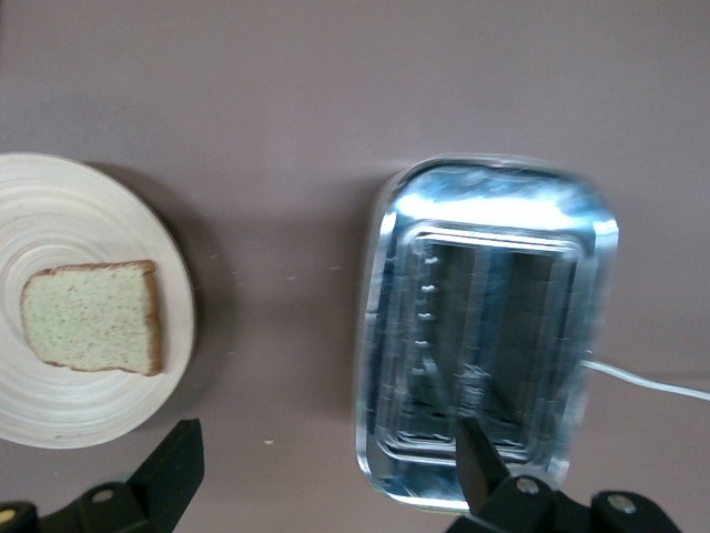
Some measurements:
pixel x=386, y=488 depth from viewpoint: 12.2 inches.
sensor-to-pixel x=453, y=330 distance: 12.6 inches.
front-most of pixel x=561, y=273, pixel x=501, y=388: Pixel x=561, y=273.
deeper of pixel x=688, y=403 and pixel x=503, y=222: Pixel x=688, y=403.
Euclidean distance pixel x=331, y=479 to pixel x=501, y=388: 9.9 inches.
